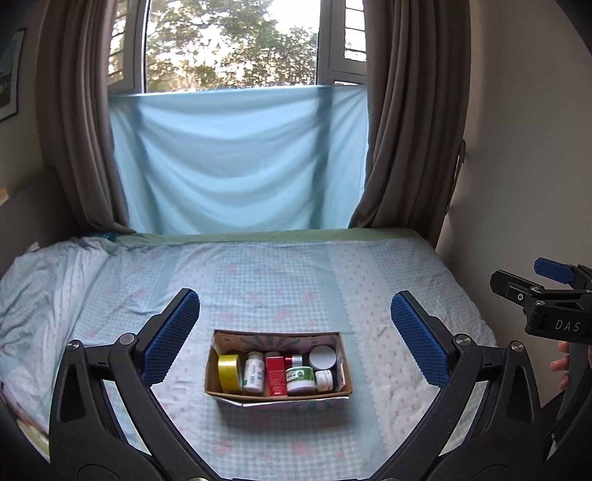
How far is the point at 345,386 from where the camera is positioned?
1.340 feet

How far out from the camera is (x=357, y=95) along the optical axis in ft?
2.981

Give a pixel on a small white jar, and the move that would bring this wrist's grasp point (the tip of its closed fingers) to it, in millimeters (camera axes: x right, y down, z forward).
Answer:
(324, 379), offset (66, 327, 314)

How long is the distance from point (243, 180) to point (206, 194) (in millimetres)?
211

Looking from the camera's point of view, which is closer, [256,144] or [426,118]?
[426,118]

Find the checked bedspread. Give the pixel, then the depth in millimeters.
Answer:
[281,274], 797 millimeters

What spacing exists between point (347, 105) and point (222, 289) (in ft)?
3.084

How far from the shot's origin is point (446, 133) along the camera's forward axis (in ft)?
2.687

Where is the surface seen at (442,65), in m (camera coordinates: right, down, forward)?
(0.618, -0.681, 0.632)

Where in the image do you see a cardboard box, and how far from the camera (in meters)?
(278, 365), 0.471 meters

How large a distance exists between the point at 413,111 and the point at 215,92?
0.840m

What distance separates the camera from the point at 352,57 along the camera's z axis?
81.5 cm

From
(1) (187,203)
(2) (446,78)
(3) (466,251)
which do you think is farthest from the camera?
(1) (187,203)

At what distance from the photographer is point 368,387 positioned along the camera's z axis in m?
0.462

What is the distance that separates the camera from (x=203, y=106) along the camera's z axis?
869mm

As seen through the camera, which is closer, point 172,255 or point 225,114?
point 172,255

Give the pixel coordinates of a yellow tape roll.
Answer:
[229,372]

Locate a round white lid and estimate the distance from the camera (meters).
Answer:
(322, 357), 0.505 meters

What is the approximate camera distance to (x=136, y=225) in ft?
3.757

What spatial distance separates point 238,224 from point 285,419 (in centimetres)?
98.1

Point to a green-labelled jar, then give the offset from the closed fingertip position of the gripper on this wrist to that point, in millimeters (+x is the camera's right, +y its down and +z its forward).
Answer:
(300, 378), offset (10, 314, 305)

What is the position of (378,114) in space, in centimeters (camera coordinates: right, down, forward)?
(33.4, -45.6, 80.7)

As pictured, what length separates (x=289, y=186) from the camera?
1133 millimetres
